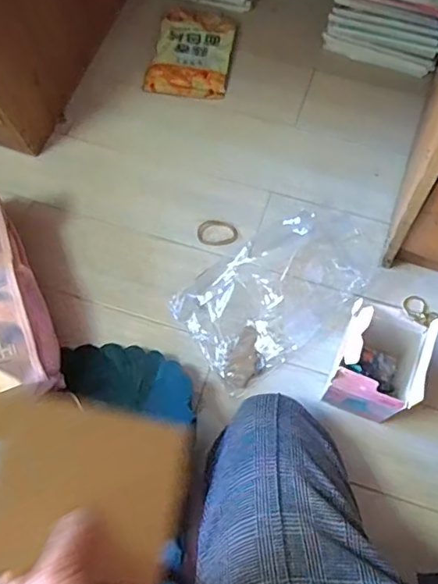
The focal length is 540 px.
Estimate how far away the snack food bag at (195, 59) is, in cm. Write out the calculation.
Edge pixels: (199, 10), (182, 96)
True size ~ 15.5 cm
Apparent size = sqrt((199 - 182)**2 + (96 - 10)**2) = 88 px
Distance from the camera = focal length * true size / apparent size = 540 * 15.5 / 88 = 95.1 cm
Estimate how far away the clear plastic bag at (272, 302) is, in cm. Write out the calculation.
Edge pixels: (198, 348), (360, 232)
True size ~ 28.8 cm
Apparent size = sqrt((360 - 198)**2 + (348 - 232)**2) = 199 px
Distance from the camera = focal length * true size / apparent size = 540 * 28.8 / 199 = 78.2 cm
